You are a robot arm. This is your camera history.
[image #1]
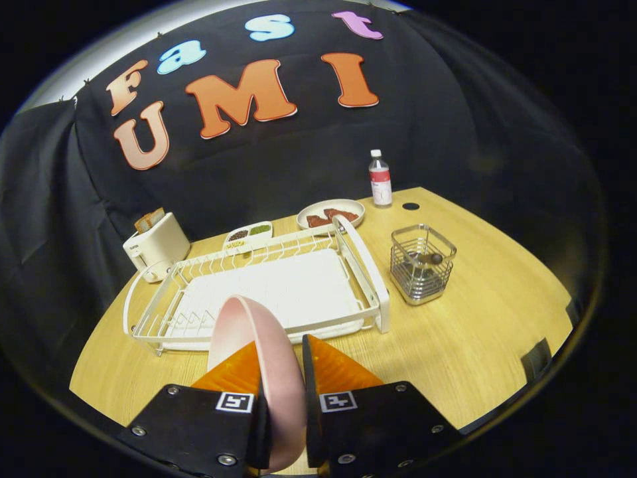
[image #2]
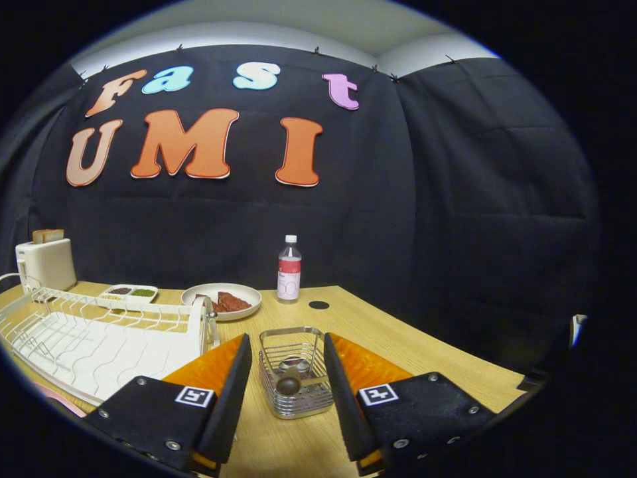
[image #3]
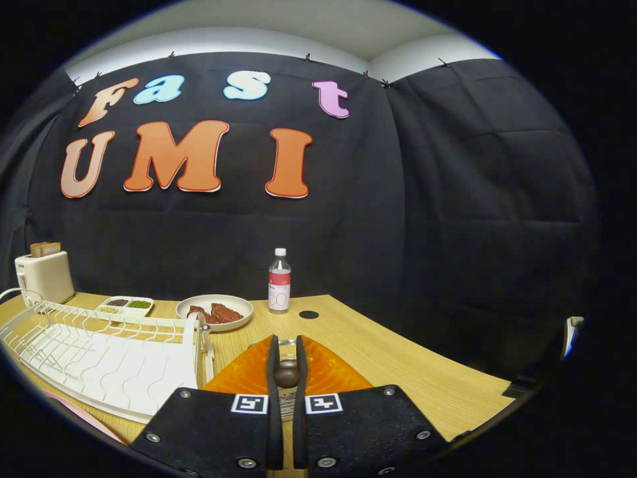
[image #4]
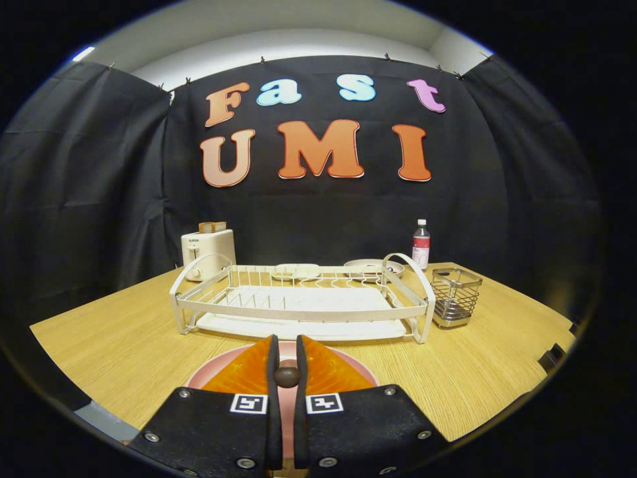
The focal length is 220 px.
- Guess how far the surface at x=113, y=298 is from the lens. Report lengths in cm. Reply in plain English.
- I'd estimate 34.2 centimetres.
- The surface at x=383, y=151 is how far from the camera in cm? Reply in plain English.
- It's roughly 80.0 centimetres from the lens.
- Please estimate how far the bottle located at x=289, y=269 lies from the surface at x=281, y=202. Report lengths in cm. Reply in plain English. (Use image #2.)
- Around 27.7 centimetres.
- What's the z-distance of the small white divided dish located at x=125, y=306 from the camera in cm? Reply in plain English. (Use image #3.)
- I'd estimate 35.5 centimetres.
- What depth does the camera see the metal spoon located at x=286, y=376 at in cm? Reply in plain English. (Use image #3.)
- It's roughly 8.7 centimetres from the lens.
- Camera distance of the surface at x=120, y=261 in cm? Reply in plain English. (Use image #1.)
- Close to 65.7 centimetres.
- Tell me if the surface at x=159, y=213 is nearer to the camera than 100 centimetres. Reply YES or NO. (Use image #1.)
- YES
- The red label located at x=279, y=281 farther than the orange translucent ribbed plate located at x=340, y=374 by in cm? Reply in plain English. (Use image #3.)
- By about 42.7 centimetres.
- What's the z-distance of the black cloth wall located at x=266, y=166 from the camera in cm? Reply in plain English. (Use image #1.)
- About 68.3 centimetres.
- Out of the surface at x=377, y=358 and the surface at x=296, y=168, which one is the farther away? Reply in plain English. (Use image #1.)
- My answer is the surface at x=296, y=168.
